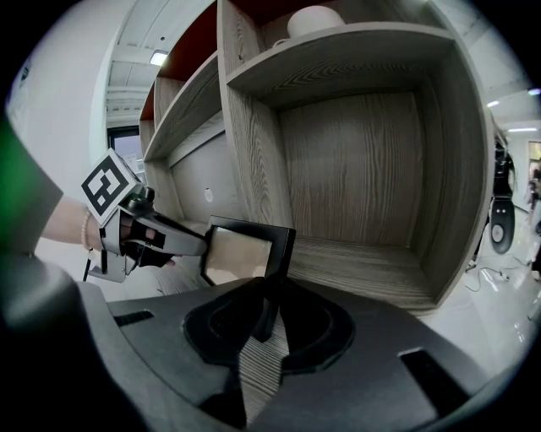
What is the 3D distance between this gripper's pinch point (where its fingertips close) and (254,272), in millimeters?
15

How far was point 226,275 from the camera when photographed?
0.132m

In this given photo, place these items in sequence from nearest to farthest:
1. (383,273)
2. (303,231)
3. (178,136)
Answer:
(383,273) < (303,231) < (178,136)

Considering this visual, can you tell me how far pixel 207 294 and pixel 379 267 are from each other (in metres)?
0.222

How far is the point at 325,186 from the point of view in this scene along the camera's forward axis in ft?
0.739

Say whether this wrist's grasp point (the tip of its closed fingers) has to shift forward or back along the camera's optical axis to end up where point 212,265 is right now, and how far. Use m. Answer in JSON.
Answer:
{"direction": "forward", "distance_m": 0.058}

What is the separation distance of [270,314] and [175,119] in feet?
1.402

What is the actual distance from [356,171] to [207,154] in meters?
0.407

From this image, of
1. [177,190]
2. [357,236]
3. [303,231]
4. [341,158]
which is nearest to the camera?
[341,158]

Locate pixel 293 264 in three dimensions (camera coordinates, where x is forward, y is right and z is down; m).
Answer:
(0.202, 0.036, 0.083)

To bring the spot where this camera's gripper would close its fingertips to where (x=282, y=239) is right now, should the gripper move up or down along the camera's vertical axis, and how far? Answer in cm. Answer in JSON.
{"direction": "up", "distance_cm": 3.2}

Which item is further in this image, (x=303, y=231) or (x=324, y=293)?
(x=303, y=231)

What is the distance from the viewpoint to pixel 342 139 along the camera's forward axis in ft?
0.594

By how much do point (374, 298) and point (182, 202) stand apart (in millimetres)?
766

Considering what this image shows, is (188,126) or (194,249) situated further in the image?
(188,126)

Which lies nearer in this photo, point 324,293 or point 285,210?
point 324,293

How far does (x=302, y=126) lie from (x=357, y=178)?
13.8cm

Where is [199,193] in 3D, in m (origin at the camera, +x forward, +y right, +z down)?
(0.459, -0.283, -0.084)

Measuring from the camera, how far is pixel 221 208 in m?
0.414

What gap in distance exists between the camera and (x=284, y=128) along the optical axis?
0.222 meters

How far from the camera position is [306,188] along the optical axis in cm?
24.6

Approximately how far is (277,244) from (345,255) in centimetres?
15.6

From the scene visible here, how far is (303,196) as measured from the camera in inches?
10.05

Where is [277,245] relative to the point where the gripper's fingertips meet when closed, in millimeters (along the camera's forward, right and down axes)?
(4, 12, -26)

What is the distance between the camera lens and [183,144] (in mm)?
387

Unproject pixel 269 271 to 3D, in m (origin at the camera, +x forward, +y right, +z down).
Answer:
(0.109, -0.002, 0.051)

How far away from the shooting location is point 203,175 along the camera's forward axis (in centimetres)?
40.6
